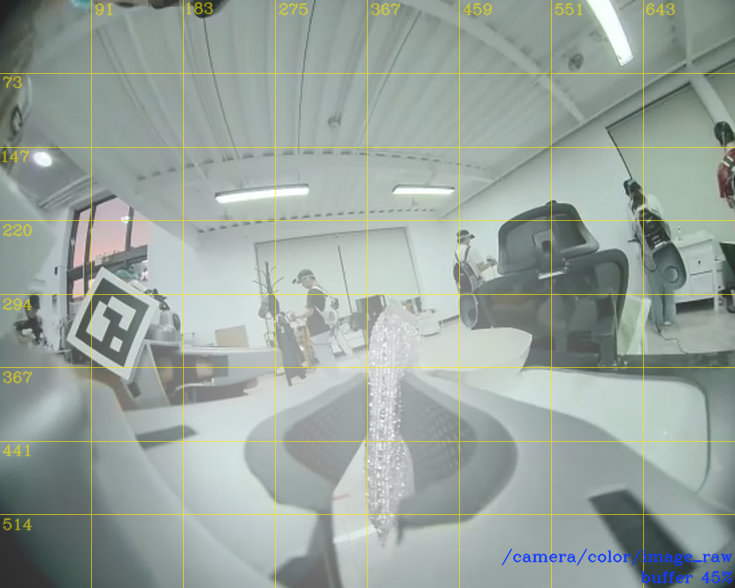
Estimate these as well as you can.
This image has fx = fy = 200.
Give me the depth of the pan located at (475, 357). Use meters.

0.58 metres.

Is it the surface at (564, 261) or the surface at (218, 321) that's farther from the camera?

The surface at (218, 321).

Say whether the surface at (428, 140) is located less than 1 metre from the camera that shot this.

No.

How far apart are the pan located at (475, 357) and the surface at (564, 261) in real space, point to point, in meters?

0.40 metres.

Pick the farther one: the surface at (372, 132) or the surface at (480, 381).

The surface at (372, 132).

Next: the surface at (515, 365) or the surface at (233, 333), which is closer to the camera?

The surface at (515, 365).

